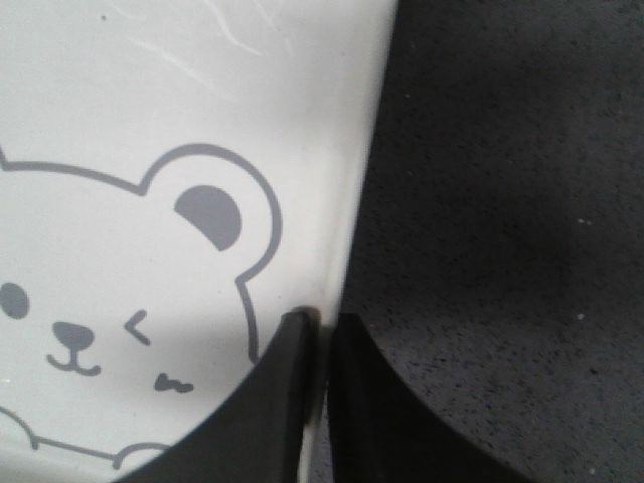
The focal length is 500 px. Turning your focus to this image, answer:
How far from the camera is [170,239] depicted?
5.17 inches

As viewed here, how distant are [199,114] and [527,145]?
19.4 cm

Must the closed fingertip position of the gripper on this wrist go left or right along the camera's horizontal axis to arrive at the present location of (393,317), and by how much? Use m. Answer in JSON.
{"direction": "right", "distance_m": 0.039}

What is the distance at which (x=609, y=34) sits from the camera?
0.836 feet

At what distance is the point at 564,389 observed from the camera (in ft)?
0.85

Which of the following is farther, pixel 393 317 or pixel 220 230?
pixel 393 317

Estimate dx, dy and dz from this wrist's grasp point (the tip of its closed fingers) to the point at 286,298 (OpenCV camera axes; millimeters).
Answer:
(-10, -10, 11)

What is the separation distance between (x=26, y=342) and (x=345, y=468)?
11.1 cm

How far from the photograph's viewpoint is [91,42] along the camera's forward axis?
119 mm

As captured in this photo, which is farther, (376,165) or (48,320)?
(376,165)

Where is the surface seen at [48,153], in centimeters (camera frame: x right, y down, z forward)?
(-7.0, -1.8, 13.0)

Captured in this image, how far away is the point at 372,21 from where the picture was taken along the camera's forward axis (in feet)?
0.39

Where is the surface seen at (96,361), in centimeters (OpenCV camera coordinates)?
(-6.4, 3.9, 14.3)

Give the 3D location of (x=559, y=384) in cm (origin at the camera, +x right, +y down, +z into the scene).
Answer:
(12.3, 8.4, 26.1)

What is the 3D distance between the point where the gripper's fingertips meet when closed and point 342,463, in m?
0.04

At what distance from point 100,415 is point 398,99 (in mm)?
201

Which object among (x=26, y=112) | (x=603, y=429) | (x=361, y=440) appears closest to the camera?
(x=361, y=440)

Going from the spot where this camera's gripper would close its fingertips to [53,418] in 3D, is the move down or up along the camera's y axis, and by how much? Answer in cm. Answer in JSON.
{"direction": "down", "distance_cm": 2.8}

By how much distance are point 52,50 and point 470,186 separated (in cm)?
20.2

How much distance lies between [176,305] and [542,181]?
7.94 inches

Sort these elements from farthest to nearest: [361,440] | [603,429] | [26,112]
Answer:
[603,429] > [26,112] > [361,440]

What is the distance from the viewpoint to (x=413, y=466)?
61 mm

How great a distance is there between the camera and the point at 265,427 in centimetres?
7.1

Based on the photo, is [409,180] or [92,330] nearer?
[92,330]

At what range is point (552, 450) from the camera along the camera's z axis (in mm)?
263

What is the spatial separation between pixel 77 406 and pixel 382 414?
111 millimetres

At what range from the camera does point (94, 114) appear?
126 millimetres
